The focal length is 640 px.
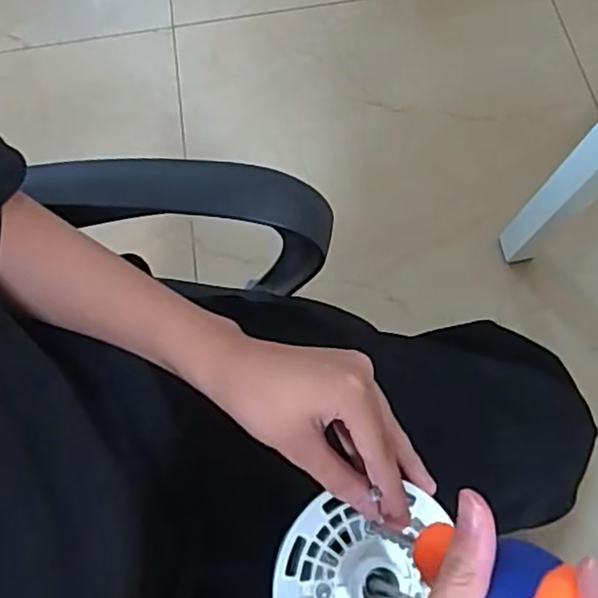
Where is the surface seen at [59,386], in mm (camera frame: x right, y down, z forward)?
(-128, 43, 384)

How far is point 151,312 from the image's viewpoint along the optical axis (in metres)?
0.42

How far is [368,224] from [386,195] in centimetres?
6.4

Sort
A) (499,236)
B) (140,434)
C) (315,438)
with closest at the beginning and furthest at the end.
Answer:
1. (315,438)
2. (140,434)
3. (499,236)

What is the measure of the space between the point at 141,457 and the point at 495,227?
76.3cm

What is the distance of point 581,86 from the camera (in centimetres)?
106.8

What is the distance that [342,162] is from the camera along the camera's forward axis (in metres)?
1.16

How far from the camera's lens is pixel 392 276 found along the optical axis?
3.557 feet

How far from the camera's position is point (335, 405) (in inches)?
15.57

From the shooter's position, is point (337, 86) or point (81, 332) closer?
point (81, 332)

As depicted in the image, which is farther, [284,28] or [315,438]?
[284,28]

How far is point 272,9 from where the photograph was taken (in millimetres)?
1251

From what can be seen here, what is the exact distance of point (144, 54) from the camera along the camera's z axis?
1.24 m

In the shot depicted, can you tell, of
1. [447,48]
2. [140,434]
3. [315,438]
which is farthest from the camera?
[447,48]

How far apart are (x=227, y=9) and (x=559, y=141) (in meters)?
0.72

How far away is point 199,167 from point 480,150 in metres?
0.72

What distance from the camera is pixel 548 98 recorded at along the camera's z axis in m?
1.09

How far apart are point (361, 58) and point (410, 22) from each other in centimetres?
13.6

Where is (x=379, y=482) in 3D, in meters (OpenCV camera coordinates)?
(0.051, 0.105, 0.405)

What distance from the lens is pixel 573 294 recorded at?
1.04 meters

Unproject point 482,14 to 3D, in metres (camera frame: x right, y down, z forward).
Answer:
(0.377, -0.583, 1.192)

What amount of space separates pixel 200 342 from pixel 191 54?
0.97 meters

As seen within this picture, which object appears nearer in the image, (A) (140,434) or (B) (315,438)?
(B) (315,438)
